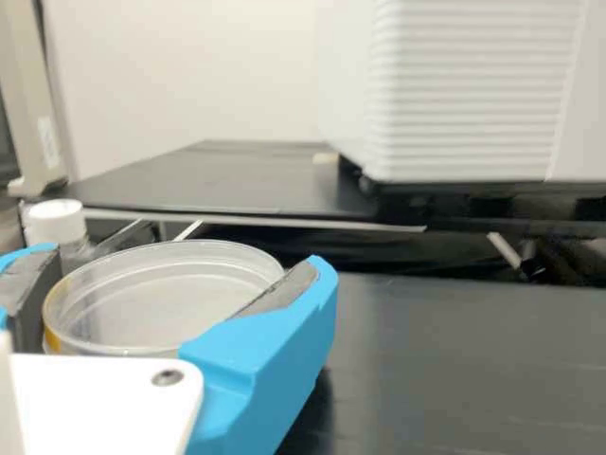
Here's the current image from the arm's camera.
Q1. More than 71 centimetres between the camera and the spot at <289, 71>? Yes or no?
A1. yes

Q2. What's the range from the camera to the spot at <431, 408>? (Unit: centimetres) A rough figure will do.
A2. It's 14 centimetres away.

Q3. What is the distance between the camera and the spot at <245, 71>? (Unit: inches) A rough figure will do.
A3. The depth is 38 inches.

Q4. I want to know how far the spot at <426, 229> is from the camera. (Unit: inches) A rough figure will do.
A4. About 15 inches.

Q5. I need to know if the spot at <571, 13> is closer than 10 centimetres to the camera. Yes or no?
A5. no

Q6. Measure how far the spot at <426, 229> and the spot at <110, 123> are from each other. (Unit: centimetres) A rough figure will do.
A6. About 93 centimetres.

